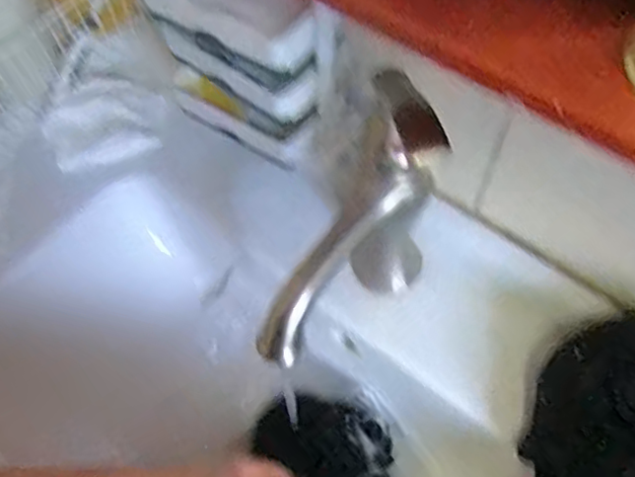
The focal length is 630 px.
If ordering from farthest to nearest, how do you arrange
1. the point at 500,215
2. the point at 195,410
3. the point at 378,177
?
the point at 195,410 > the point at 500,215 > the point at 378,177

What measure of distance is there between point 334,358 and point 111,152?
0.908 ft

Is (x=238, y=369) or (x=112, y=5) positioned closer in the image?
(x=112, y=5)

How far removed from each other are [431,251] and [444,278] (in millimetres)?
23

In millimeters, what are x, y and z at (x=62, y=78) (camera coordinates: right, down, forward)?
(-212, -132, 520)

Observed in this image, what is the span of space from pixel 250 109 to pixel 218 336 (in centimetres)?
22.1

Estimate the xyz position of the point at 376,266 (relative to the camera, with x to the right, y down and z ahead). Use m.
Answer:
(0.047, 0.022, 0.507)

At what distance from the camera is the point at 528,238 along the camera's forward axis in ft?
1.550

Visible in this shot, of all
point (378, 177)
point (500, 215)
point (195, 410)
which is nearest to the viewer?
point (378, 177)

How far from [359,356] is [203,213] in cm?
19.5

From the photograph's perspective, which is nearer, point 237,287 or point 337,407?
point 337,407

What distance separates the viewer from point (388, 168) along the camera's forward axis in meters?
0.381

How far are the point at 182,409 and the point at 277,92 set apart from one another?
29.8 cm

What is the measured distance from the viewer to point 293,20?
14.86 inches

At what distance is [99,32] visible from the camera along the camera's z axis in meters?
0.518

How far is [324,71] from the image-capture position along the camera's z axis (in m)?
0.420

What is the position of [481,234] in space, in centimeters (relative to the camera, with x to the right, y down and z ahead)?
(12.5, -0.3, 48.6)

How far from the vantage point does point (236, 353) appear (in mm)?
565

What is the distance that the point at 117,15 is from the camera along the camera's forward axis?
51.8cm

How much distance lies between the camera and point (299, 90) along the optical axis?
0.421 m

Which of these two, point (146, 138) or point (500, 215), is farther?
point (146, 138)

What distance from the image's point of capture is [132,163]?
57.2cm

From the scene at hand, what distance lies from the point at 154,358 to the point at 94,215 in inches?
5.52
